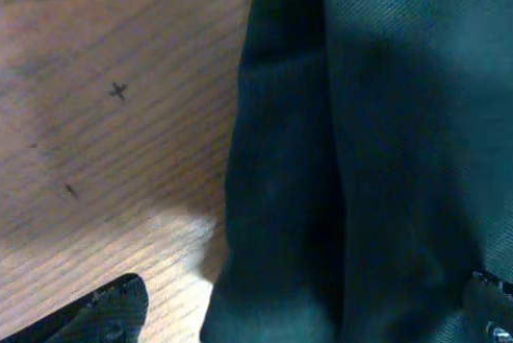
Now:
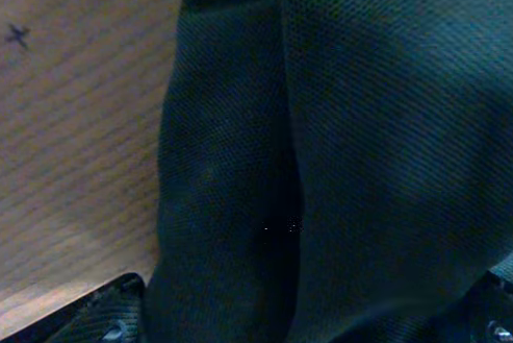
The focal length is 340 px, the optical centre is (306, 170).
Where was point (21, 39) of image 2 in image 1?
[121, 93]
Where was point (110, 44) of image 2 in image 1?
[186, 93]
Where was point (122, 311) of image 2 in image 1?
on the gripper
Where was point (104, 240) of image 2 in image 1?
[175, 247]
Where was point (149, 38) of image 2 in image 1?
[215, 88]
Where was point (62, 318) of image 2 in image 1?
on the gripper
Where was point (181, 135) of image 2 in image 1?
[245, 160]
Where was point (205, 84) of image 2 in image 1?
[263, 122]
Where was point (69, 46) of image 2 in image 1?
[155, 96]
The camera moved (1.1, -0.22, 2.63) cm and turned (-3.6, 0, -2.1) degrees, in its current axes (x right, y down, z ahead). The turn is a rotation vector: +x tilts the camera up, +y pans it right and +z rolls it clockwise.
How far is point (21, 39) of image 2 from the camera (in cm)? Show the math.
Same point in image 1: (121, 93)
Lens distortion: small
Without the rotation = (121, 93) rotated by (3.6, 0, 2.1) degrees = (121, 63)
Parallax in x = 121 - 21 = 100 px
Pixels from centre = 121 - 306 = -185 px
Depth = (focal length × move right - pixels from centre × move ahead) / parallax = (340 × 1.1 - (-185) × 2.63) / 100 = (374 - (-486.55)) / 100 = 860.55 / 100 = 8.6 cm
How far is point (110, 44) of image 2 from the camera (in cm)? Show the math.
Same point in image 1: (186, 93)
Lens distortion: small
Without the rotation = (186, 93) rotated by (3.6, 0, 2.1) degrees = (187, 66)
Parallax in x = 187 - 110 = 77 px
Pixels from centre = 187 - 306 = -119 px
Depth = (focal length × move right - pixels from centre × move ahead) / parallax = (340 × 1.1 - (-119) × 2.63) / 77 = (374 - (-312.97)) / 77 = 686.97 / 77 = 8.9 cm
